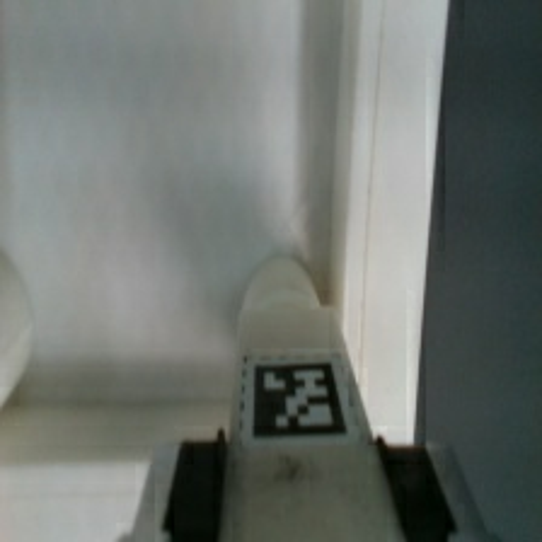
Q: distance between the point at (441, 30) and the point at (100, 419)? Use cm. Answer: 14.4 cm
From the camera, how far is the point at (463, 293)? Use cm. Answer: 16.5 cm
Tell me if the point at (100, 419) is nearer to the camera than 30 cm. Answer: yes
